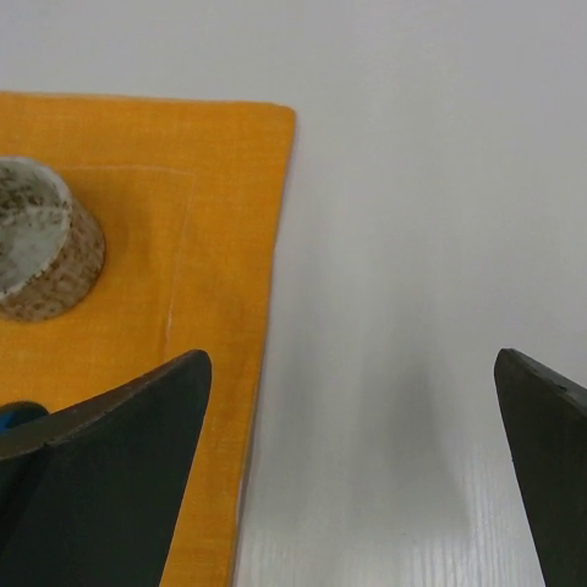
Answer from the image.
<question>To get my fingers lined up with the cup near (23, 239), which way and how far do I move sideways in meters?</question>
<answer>Estimate: 0.166 meters to the left.</answer>
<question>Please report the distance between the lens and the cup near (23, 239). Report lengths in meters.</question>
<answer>That's 0.237 meters.</answer>
